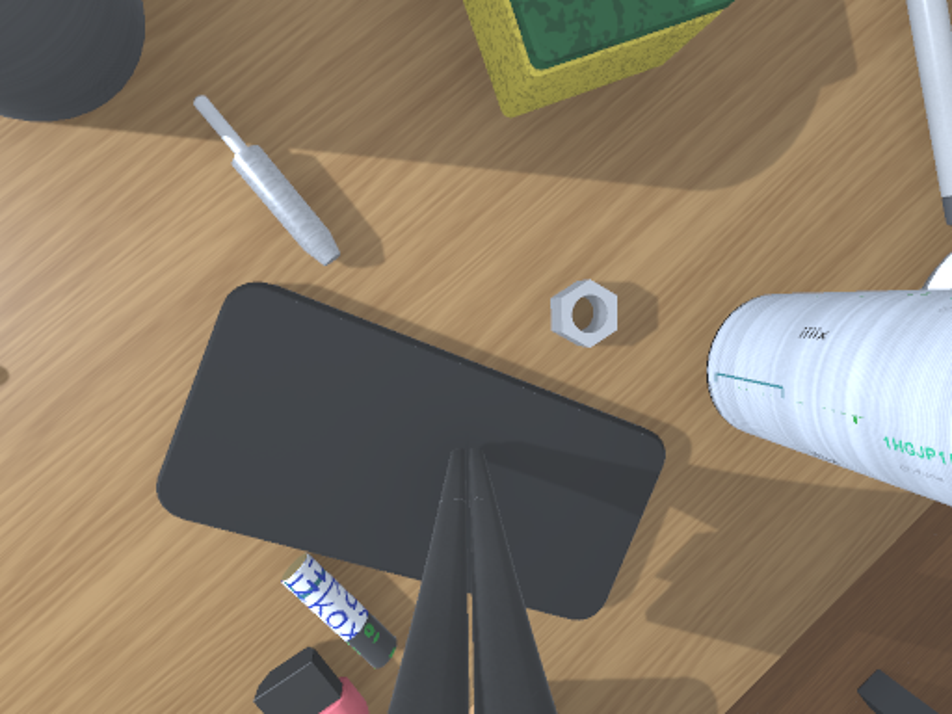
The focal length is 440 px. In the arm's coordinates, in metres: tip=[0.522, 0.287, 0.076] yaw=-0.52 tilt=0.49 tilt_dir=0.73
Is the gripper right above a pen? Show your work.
Pen: at (936, 84)
Spot straight below the gripper: (464, 448)
Error right in the image ≈ 0.179 m
Error up in the image ≈ 0.124 m
Image right, in the arm's axes = (cos(yaw), sin(yaw)) = (cos(-0.52), sin(-0.52)) = (0.868, -0.497)
Image up, in the arm's axes = (-sin(yaw), cos(yaw)) = (0.497, 0.868)
Move = error right × image right + error up × image up = 0.179 × (0.868, -0.497) + 0.124 × (0.497, 0.868) = (0.217, 0.019) m
New position = tip + move = (0.522, 0.287) + (0.217, 0.019) = (0.739, 0.306) m
Distance to move = √(0.217² + 0.019²) = 0.218 m
Lined up (within 0.02 m)? 0.218 ≥ 0.02, so no
